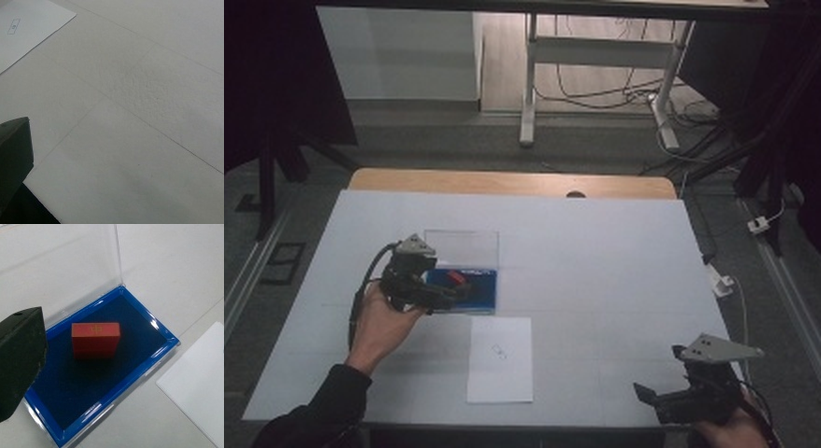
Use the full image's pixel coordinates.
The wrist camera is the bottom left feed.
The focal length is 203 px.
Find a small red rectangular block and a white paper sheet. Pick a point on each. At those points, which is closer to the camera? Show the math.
Small red rectangular block: at (95, 339), depth ≈ 13.8 cm
White paper sheet: at (213, 396), depth ≈ 18.7 cm
Compare the depths: 13.8 < 18.7
Closer: small red rectangular block
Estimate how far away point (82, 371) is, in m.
0.17
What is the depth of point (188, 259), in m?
0.27
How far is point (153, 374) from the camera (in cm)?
18.8
